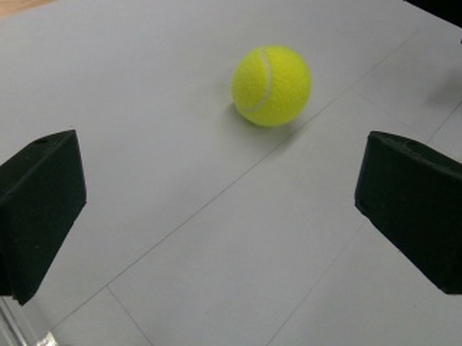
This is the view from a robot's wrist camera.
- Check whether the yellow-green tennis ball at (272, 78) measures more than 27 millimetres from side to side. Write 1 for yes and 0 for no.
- 1
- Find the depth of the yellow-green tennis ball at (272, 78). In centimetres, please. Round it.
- 24 centimetres
